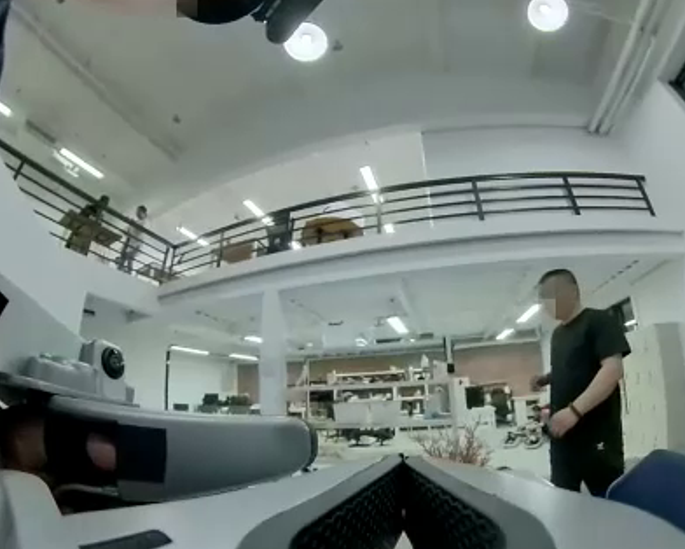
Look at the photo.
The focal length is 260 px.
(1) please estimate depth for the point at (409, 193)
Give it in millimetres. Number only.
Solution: 3610
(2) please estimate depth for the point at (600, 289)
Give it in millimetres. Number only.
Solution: 3379
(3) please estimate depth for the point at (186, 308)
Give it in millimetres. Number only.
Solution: 4165
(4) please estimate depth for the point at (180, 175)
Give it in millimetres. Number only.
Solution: 5140
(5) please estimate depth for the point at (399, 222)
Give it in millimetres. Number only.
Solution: 3298
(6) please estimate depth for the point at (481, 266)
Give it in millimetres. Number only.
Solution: 2667
